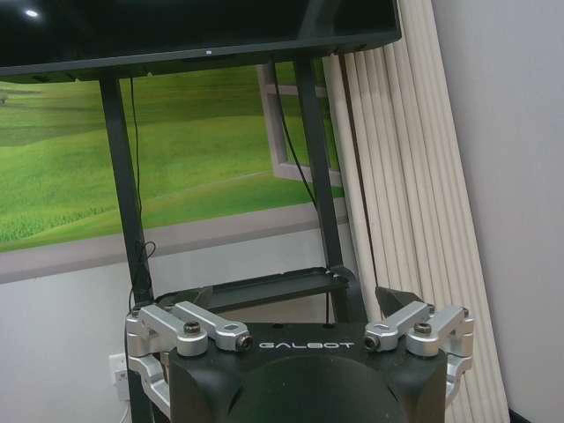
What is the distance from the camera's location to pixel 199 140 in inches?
40.84

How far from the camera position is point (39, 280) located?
955mm

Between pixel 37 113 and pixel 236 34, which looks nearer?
pixel 236 34

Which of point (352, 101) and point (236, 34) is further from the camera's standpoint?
point (352, 101)

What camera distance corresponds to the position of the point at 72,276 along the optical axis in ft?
3.184

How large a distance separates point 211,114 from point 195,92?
80mm

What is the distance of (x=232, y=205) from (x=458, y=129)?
73.5 centimetres

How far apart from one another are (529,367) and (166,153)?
3.941ft

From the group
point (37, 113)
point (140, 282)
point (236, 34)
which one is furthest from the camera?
point (37, 113)

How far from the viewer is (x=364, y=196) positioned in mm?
997

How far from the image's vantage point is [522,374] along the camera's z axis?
984mm

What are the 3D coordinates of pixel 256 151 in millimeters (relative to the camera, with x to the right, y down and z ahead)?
(-61, -195, 1066)

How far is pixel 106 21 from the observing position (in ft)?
2.510

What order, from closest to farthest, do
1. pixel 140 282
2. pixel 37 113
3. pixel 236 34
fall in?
pixel 236 34
pixel 140 282
pixel 37 113

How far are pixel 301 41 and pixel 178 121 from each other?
428mm

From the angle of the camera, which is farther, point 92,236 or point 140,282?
point 92,236

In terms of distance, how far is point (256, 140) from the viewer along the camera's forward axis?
3.498 feet

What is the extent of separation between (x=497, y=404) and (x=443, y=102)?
0.916 m

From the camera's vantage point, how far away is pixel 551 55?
2.485ft

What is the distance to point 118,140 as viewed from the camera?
87.8cm

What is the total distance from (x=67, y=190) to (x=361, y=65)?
0.908 m

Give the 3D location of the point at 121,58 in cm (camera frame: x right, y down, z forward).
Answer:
(-35.1, -35.2, 77.2)

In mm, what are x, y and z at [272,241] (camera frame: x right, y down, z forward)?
(-13, 85, 1073)
